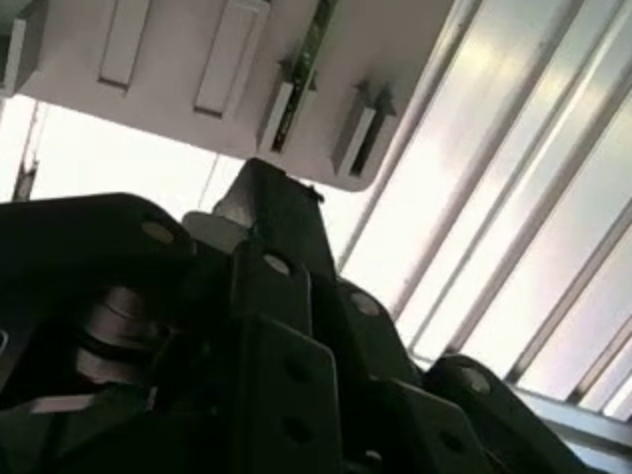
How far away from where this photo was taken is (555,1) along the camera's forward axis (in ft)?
1.135

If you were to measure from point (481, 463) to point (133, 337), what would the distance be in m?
0.050

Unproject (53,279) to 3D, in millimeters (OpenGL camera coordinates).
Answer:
(-33, -5, -97)

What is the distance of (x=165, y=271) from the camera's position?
0.111 meters

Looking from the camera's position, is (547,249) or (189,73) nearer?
(189,73)

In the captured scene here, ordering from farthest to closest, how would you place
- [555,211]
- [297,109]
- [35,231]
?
[555,211] → [297,109] → [35,231]

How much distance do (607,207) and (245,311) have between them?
32.9 centimetres

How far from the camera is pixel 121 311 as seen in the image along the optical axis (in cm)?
11.0

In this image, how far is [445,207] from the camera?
394mm

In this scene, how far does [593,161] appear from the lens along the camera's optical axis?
385 mm

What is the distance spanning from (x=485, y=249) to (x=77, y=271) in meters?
0.328

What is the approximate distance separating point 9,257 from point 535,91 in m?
0.312

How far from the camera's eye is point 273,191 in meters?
0.163

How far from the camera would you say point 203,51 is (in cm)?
33.5

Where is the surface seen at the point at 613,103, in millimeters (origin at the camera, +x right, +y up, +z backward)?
(131, 60, -371)

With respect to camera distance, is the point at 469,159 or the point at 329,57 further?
the point at 469,159

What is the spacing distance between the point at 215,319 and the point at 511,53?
276 mm

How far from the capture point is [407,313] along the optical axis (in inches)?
16.73

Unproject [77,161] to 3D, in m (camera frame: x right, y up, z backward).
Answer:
(-0.114, 0.036, -0.368)

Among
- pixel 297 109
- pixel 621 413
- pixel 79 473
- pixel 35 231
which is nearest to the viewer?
pixel 79 473

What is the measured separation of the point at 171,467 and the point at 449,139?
31.2 centimetres

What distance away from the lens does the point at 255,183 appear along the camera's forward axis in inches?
6.39

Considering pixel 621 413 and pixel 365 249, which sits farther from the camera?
pixel 621 413
